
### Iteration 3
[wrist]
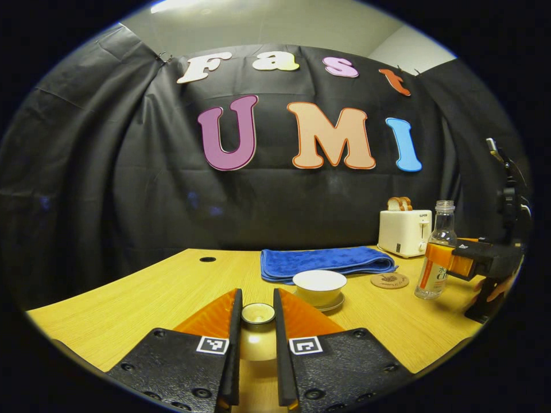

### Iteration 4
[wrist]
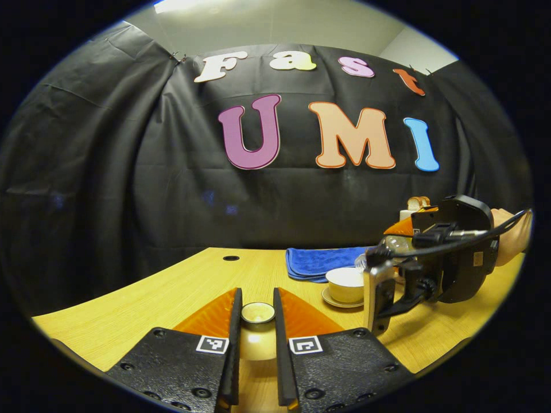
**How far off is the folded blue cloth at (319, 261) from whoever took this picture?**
~17.9in

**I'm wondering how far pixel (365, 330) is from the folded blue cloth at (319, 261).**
~15.9in

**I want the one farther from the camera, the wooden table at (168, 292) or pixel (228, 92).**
pixel (228, 92)

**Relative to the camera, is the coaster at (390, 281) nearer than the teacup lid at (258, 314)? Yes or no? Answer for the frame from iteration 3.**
no

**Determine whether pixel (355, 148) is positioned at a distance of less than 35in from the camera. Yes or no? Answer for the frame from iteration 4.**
yes

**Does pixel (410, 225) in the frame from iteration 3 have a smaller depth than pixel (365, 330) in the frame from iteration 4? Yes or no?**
no

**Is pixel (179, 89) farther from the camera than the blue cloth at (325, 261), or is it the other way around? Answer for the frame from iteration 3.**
pixel (179, 89)

